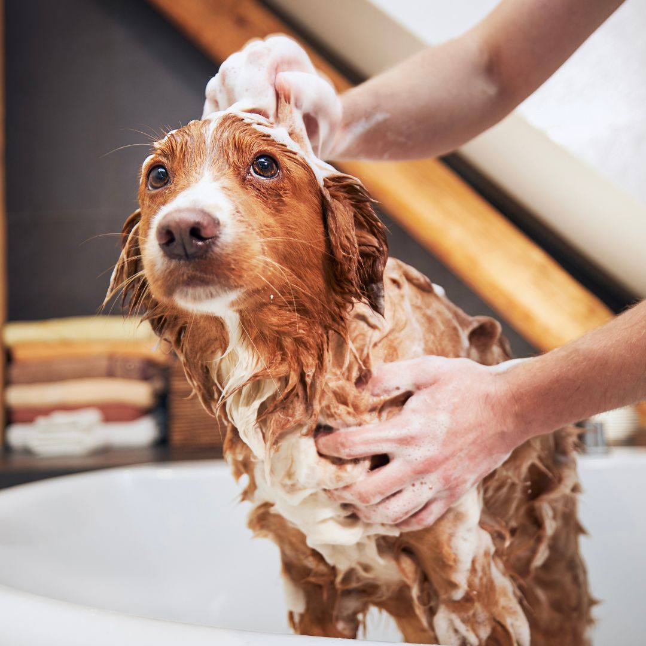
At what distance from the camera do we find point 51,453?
1679 millimetres

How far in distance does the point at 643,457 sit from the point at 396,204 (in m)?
0.78

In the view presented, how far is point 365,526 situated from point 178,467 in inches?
32.5

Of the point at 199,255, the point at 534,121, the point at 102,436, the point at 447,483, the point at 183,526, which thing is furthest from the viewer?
the point at 102,436

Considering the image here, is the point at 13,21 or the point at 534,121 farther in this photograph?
the point at 13,21

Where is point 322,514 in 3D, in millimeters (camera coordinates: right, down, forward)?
(0, 173, 593)

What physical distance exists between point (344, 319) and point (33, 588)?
573mm

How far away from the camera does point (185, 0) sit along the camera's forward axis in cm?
98

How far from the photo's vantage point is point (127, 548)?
45.8 inches

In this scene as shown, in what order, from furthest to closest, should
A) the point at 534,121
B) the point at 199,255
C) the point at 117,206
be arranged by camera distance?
the point at 117,206
the point at 534,121
the point at 199,255

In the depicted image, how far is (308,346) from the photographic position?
55 centimetres

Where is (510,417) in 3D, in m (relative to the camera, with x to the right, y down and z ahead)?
(0.16, 0.08, 0.57)

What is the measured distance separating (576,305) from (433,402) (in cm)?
39

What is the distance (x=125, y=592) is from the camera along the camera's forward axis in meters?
1.07

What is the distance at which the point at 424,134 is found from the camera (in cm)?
79

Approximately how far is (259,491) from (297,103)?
0.38m

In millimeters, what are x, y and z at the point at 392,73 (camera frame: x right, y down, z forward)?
(84, -301, 794)

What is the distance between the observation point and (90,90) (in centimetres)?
97

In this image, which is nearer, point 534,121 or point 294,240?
point 294,240

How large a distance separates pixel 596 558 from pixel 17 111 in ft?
4.61

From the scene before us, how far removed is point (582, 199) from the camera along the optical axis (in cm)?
80

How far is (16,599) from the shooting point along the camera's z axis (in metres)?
0.49

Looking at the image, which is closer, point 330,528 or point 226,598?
point 330,528
